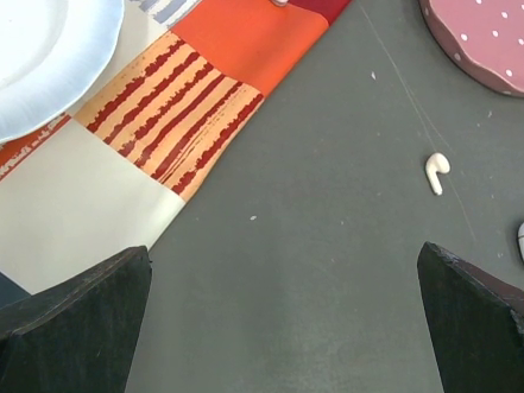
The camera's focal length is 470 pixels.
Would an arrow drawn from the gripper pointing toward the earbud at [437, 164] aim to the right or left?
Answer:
Right.
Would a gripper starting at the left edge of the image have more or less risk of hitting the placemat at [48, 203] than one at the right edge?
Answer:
More.
